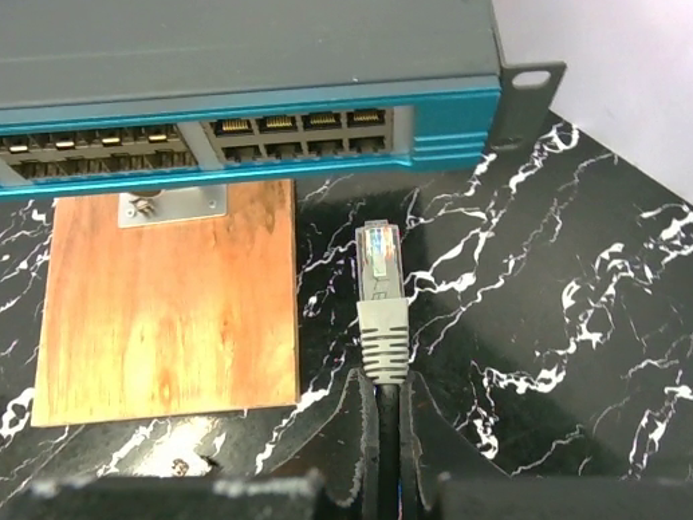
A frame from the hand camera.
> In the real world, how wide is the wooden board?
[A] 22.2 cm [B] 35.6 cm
[A] 22.2 cm
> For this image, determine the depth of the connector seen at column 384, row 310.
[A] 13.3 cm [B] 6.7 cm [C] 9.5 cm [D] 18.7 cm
[A] 13.3 cm
